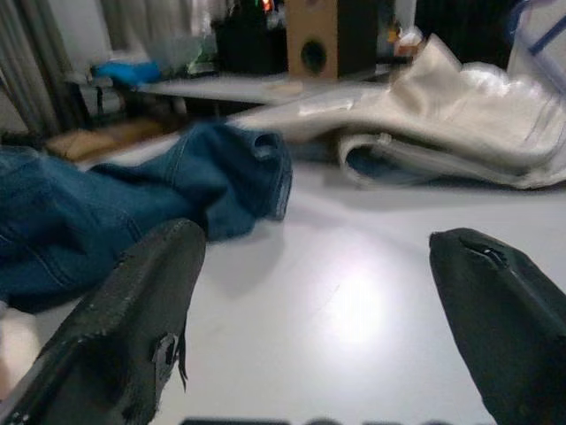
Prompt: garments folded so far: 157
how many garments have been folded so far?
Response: 157 garments

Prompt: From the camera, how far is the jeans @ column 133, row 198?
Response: From where the picture was taken, the jeans @ column 133, row 198 is about 31.8 cm away.

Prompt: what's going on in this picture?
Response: a dark two-fingered gripper is open over a shiny white table with dark blue denim on the left, a beige cloth toward the back, and a blurry cluttered room behind.

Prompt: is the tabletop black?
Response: no, it's white

